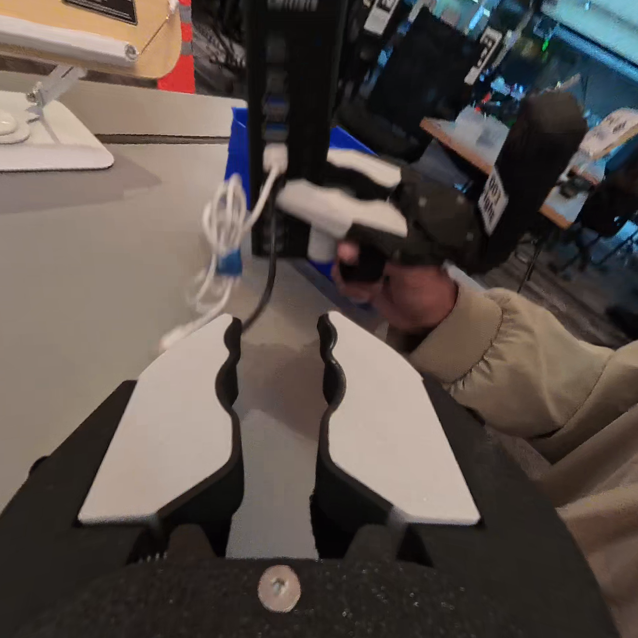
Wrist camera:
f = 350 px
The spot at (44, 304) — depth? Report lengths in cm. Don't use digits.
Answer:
Twenty-six centimetres.
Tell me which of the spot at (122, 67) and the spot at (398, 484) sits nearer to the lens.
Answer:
The spot at (398, 484).
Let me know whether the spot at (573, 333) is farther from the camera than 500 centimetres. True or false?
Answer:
False.
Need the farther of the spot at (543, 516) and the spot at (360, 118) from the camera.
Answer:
The spot at (360, 118).
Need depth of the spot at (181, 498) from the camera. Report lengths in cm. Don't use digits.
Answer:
Six centimetres.
